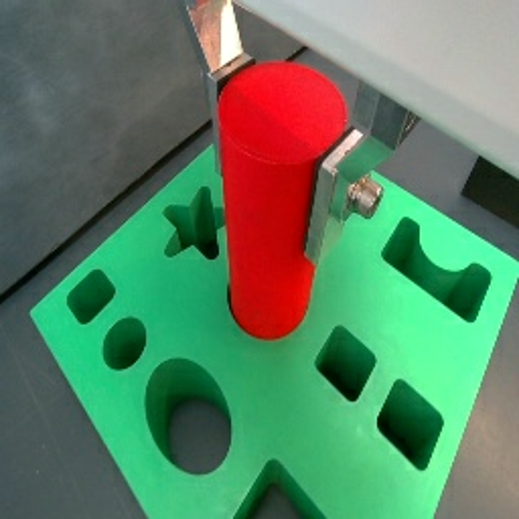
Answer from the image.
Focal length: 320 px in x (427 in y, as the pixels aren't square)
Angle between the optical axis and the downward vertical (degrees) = 38
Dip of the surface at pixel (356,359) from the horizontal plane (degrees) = 85
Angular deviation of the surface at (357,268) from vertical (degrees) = 89
